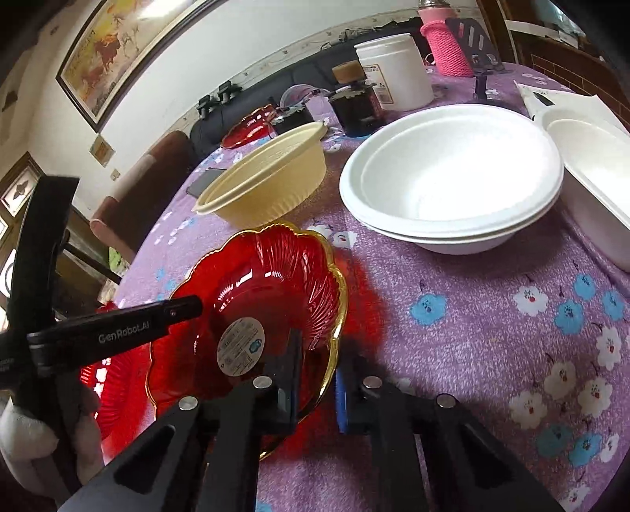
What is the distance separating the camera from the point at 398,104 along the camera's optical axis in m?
0.25

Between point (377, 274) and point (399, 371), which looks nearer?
point (399, 371)

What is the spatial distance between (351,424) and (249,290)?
0.14 metres

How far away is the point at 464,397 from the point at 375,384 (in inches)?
1.98

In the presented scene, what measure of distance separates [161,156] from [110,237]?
64.8 centimetres

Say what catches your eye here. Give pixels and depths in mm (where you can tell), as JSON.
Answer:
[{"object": "white tub", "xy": [393, 71], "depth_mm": 207}, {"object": "white lidded container", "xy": [590, 166]}, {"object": "cream plastic bowl", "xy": [267, 177], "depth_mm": 156}, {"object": "pink-sleeved bottle", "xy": [449, 43]}]

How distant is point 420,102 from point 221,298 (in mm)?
327

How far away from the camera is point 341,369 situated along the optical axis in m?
0.09

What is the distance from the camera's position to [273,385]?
0.08 m

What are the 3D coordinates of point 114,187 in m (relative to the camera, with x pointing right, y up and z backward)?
(-1.132, 0.485, -0.986)

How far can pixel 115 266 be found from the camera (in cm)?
208.1

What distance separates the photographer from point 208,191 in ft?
0.78

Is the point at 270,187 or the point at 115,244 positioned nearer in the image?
the point at 270,187

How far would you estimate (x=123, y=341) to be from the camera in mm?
87

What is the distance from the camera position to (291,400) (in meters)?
0.07

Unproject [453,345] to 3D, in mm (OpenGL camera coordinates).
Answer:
(68, -35, -98)

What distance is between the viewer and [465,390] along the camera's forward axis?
0.08 m

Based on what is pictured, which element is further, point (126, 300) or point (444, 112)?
point (126, 300)
